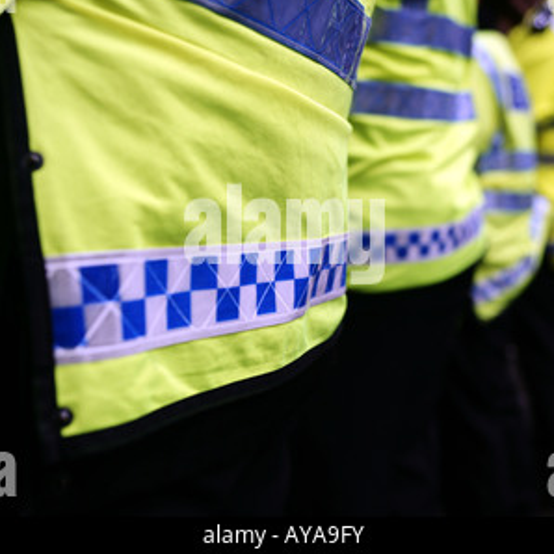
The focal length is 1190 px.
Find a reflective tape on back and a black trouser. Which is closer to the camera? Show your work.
Reflective tape on back: at (184, 292), depth ≈ 157.9 cm
Black trouser: at (382, 406), depth ≈ 225.0 cm
Comparison: 157.9 < 225.0
Answer: reflective tape on back
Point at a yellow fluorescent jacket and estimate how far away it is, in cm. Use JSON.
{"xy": [506, 179], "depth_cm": 300.1}
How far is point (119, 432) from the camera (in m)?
1.545
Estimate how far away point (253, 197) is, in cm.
164.6
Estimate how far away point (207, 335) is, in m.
1.602
